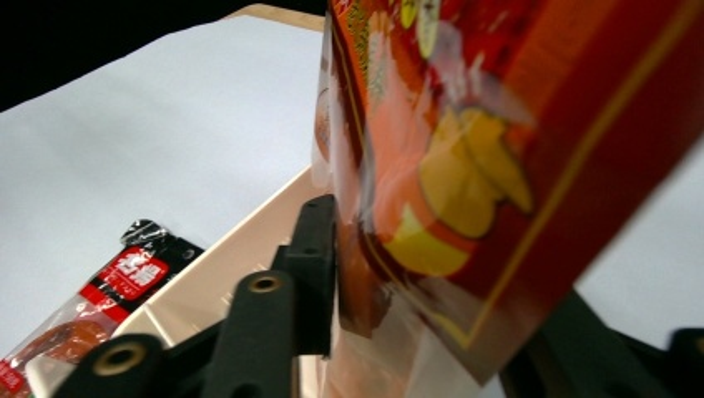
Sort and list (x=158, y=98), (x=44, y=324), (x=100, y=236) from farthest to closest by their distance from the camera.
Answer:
1. (x=158, y=98)
2. (x=100, y=236)
3. (x=44, y=324)

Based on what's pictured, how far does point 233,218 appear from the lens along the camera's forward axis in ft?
0.928

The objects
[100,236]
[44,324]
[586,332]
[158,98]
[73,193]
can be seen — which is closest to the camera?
[586,332]

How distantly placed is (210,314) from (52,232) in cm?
19.8

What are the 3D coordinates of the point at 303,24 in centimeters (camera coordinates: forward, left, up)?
(54.2, 7.2, 26.7)

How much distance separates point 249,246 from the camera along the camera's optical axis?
0.703 ft

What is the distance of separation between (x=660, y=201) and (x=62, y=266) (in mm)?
434

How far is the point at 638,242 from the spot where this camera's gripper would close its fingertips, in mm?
203

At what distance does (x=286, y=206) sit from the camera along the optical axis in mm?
226

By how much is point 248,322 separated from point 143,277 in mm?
228

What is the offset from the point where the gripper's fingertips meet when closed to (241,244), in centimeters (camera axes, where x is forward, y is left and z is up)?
(9.7, 7.2, -1.7)

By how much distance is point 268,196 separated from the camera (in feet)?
0.966

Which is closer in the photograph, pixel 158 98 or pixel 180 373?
pixel 180 373

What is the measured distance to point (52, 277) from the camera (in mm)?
269

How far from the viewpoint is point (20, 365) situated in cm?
21.3

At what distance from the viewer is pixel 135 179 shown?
33.4cm

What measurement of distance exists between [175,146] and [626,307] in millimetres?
384

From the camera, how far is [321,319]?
7.5cm

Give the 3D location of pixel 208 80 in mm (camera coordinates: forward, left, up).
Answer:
(448, 178, 150)

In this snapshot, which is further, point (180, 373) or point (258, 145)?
point (258, 145)

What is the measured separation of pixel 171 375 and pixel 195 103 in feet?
1.338

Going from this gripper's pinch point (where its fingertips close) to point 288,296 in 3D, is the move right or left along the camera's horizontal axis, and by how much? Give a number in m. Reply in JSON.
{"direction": "left", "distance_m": 0.021}

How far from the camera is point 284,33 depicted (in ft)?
1.688

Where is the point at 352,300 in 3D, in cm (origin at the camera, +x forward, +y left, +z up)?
(7.3, 0.0, -2.0)

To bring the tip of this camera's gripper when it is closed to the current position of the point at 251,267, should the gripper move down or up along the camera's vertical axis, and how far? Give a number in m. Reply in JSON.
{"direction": "down", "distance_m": 0.033}

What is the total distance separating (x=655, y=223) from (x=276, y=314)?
0.267 metres

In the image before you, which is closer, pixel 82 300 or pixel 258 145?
pixel 82 300
